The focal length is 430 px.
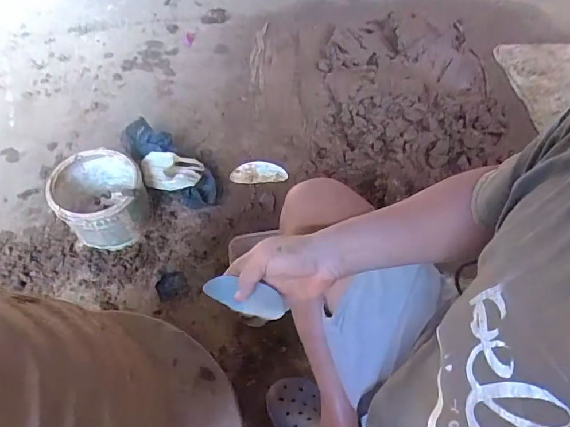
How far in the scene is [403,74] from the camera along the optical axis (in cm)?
109.0

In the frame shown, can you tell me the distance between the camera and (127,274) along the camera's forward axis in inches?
37.14

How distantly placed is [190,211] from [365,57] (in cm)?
62.3

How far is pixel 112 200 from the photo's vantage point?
1.057 meters

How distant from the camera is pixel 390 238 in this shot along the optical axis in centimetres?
48.4

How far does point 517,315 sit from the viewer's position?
23.6cm

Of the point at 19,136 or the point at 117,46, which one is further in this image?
the point at 117,46

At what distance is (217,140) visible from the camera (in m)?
1.157

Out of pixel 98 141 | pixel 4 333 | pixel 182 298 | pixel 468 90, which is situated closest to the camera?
pixel 4 333

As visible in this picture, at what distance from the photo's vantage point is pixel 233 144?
1.151 m

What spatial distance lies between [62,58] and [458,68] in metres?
1.110

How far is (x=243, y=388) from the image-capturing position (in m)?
0.810

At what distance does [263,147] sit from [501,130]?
0.578 metres

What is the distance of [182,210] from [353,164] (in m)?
0.415

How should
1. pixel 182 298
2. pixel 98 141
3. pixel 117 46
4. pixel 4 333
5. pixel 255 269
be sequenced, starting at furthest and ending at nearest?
pixel 117 46, pixel 98 141, pixel 182 298, pixel 255 269, pixel 4 333

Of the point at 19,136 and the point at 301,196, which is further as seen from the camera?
the point at 19,136

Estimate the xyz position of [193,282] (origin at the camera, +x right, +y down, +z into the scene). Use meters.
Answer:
(-0.197, 0.150, 0.938)

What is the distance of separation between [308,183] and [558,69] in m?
1.013

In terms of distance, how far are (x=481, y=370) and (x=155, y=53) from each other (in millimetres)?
1309

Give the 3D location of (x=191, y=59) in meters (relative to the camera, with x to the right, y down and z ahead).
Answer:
(-0.276, -0.460, 1.342)

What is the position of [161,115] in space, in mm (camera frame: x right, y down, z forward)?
(-329, -262, 1203)

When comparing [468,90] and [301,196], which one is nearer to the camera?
[301,196]

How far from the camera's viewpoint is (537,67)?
1.222 m
